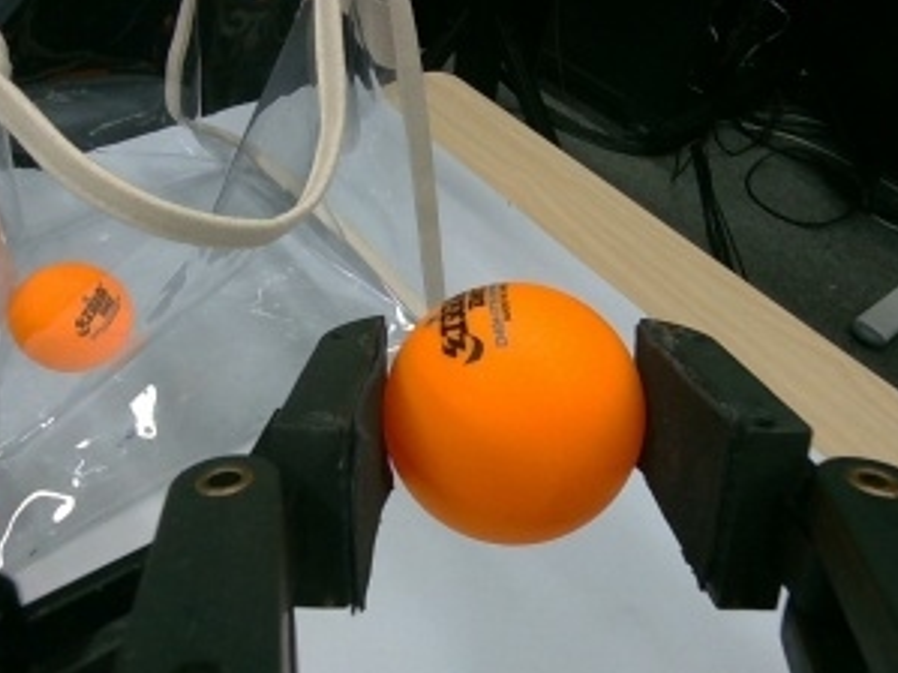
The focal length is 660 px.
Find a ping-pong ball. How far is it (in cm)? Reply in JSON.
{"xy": [67, 304], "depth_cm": 22.5}
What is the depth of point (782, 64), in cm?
173.4
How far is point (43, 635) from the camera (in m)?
0.061
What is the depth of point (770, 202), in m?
1.522
